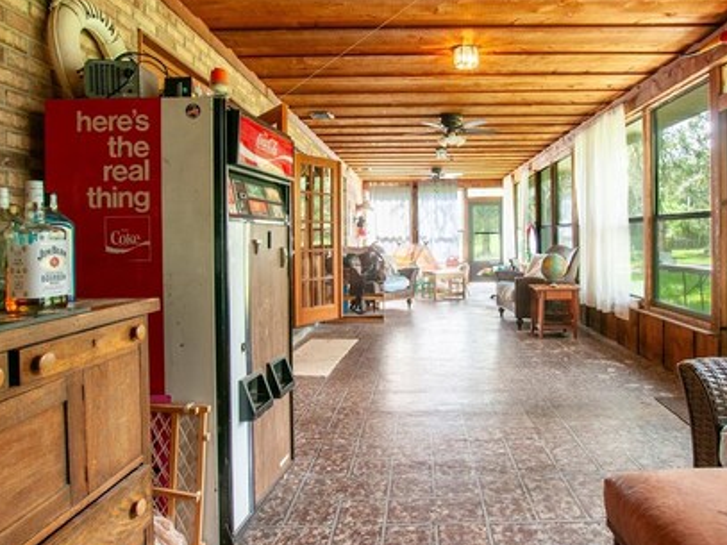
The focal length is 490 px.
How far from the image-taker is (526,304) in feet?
19.0

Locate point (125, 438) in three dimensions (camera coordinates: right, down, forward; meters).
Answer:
(-0.60, 0.43, 1.41)

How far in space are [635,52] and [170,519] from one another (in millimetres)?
3946

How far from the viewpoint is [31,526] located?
1109mm

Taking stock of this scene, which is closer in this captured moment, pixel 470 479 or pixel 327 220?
pixel 470 479

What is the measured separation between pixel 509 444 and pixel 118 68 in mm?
2473

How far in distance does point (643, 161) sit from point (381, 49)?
2.78 m

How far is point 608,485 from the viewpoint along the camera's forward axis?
1.37 metres

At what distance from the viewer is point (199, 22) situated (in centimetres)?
299

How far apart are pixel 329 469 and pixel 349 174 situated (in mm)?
7194

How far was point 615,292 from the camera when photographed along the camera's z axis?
4639 mm

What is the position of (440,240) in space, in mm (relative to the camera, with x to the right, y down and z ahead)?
(1848, -770, 11225)

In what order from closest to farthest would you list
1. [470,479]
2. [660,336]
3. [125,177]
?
1. [125,177]
2. [470,479]
3. [660,336]

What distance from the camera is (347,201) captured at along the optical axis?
8770 millimetres

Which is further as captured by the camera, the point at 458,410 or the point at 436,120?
the point at 436,120

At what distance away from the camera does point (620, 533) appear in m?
1.29

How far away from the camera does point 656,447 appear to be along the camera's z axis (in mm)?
2437

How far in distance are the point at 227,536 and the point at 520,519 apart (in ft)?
3.59

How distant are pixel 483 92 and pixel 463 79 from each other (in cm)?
43

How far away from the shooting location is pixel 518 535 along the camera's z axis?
6.06 ft

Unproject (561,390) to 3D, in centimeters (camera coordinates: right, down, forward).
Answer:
(145, 85, 345)

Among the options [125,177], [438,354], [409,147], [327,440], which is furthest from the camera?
[409,147]

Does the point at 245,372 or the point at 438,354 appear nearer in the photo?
the point at 245,372
